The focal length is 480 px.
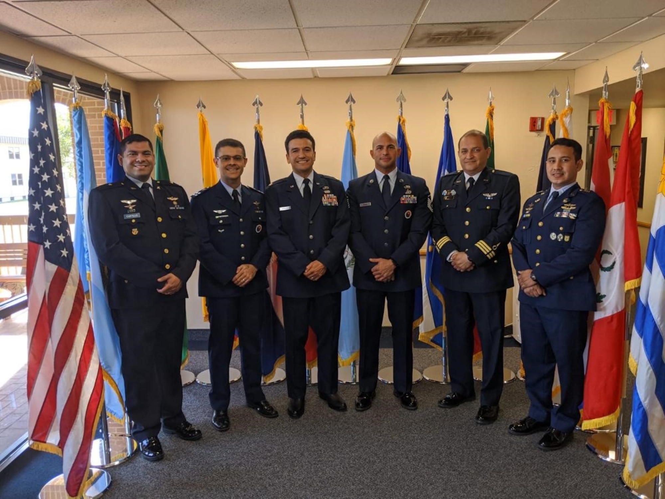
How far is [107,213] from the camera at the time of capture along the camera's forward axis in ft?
8.25

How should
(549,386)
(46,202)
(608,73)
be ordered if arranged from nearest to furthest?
(46,202)
(549,386)
(608,73)

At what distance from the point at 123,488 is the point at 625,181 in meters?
3.02

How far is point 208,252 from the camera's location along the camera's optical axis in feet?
9.35

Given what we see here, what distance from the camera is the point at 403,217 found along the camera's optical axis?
10.1 feet

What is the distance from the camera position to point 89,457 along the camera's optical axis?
231cm

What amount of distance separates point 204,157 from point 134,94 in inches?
57.5

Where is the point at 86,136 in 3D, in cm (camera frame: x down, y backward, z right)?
(-65, -277, -141)

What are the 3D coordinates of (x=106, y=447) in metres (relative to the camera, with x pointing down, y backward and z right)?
(1.09, -2.67, -1.25)

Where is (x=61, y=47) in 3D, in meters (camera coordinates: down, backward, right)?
(-1.41, -3.36, -1.88)

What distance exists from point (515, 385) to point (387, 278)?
142cm

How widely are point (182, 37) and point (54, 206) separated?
1.51 meters

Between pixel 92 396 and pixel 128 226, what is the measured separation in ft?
2.86

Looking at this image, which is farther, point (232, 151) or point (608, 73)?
point (608, 73)

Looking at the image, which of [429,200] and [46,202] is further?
[429,200]

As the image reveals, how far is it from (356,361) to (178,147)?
2770 mm

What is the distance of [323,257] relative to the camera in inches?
114

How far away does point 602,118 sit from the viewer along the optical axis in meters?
2.78

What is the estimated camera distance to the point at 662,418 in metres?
2.26

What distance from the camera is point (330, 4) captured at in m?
2.68

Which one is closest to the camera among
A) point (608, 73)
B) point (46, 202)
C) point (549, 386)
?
point (46, 202)

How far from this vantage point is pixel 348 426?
2979mm

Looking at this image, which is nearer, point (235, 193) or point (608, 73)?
point (235, 193)
